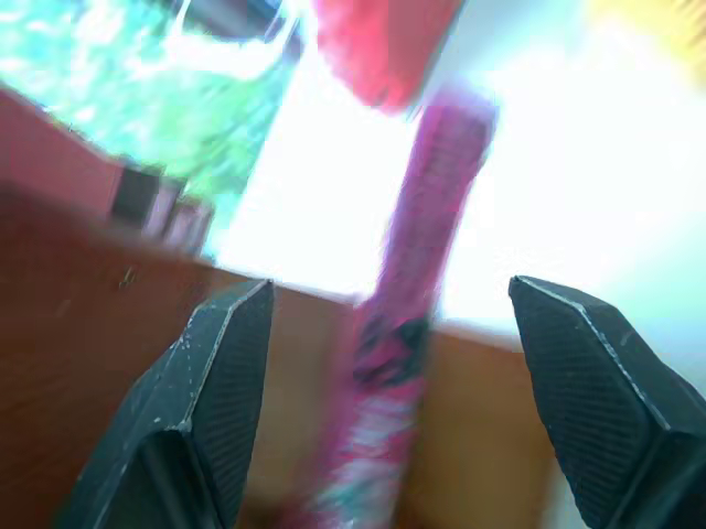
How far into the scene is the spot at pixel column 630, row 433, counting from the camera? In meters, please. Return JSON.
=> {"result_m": 0.062}
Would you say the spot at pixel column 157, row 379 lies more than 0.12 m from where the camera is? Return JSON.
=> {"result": false}
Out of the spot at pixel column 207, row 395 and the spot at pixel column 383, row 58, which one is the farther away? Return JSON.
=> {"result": "spot at pixel column 383, row 58"}
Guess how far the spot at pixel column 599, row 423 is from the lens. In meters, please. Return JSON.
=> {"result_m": 0.068}
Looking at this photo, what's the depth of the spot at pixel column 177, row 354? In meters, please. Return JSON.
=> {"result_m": 0.068}
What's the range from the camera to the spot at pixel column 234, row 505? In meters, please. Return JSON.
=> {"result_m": 0.070}
